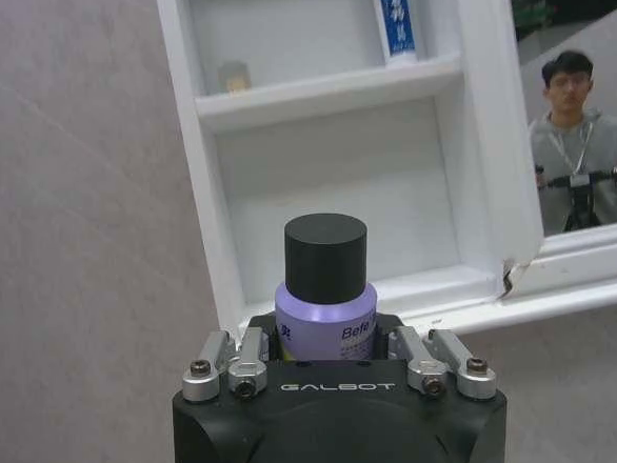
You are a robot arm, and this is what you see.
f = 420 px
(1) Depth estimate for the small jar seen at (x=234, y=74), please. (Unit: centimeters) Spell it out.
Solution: forty-three centimetres
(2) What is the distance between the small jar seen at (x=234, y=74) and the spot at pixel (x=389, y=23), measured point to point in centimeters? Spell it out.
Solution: seventeen centimetres
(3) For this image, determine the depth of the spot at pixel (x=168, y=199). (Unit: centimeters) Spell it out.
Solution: forty-nine centimetres
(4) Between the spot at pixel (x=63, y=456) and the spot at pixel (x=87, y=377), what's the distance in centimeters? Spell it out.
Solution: ten centimetres
